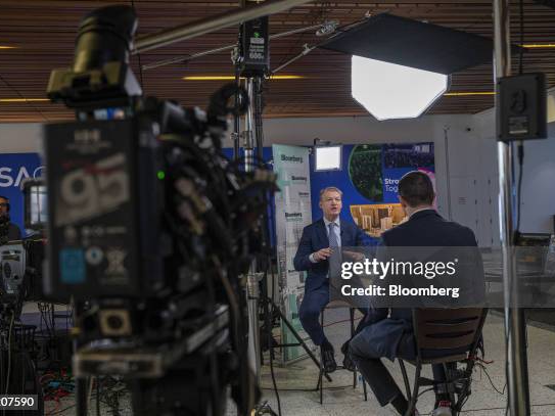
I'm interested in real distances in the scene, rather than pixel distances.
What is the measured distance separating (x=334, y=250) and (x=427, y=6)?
86.8 inches

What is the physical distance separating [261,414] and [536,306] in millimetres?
4931

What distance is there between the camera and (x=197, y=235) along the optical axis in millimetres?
1068

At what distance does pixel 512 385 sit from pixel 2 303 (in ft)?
8.11

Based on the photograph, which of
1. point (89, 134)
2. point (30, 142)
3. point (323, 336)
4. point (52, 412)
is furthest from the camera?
point (30, 142)

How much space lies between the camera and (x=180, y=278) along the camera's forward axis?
106 centimetres

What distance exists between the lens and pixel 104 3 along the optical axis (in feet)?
14.3

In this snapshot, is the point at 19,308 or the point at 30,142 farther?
the point at 30,142

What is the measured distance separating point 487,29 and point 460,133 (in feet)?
17.1

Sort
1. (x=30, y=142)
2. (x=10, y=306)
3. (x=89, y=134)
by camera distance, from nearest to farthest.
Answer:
1. (x=89, y=134)
2. (x=10, y=306)
3. (x=30, y=142)

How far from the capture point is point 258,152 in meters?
2.87

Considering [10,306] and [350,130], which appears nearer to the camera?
[10,306]

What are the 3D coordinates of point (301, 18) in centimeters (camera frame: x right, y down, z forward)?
(21, -169, 503)

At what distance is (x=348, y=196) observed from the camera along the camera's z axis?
32.5 ft

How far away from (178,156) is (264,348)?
4434 mm

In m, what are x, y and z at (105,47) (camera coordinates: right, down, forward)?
(-0.35, -0.32, 1.13)

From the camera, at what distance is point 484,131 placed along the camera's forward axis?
10.5 metres

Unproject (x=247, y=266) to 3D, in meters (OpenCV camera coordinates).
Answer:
(-0.07, 0.15, 1.41)

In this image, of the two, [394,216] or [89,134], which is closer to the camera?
[89,134]

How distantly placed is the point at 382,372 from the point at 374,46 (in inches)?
64.1

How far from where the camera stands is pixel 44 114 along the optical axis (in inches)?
350

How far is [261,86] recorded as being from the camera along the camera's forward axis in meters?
2.97

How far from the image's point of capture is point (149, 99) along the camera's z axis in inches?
42.3
